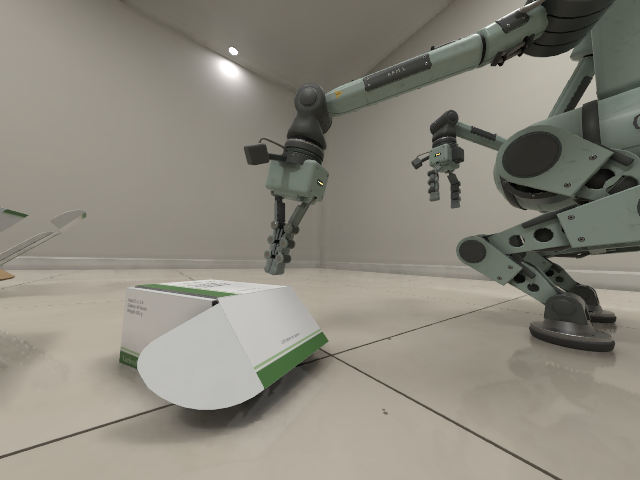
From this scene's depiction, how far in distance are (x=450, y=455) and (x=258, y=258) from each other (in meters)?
2.718

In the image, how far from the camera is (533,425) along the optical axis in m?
0.177

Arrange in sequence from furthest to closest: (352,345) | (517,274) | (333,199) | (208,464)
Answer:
(333,199) > (517,274) > (352,345) > (208,464)

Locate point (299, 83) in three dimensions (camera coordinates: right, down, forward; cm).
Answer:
(-27.2, -208.0, 299.9)

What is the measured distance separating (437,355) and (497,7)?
106.16 inches

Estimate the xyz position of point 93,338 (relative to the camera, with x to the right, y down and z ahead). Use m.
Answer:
(-0.339, 0.148, 0.338)

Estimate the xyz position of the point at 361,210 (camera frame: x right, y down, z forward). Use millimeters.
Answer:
(499, -355, 2715)

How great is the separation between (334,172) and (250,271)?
1851mm

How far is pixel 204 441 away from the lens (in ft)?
0.505

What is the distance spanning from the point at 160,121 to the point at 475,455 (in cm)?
295.2

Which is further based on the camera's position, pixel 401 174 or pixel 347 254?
pixel 347 254

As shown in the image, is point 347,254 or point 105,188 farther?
point 347,254

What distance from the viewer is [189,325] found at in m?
0.186

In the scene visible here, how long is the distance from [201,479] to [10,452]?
0.423ft

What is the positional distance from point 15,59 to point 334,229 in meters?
3.087

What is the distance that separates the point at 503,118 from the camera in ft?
5.427

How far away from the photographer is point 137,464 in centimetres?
13.6

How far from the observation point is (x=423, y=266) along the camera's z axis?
2.041 m

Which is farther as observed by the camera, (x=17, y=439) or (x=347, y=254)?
(x=347, y=254)

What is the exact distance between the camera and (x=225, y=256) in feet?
8.221

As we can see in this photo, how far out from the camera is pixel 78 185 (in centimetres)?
184.6

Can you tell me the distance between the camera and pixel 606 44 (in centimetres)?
40.1

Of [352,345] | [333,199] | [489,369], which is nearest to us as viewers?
[489,369]
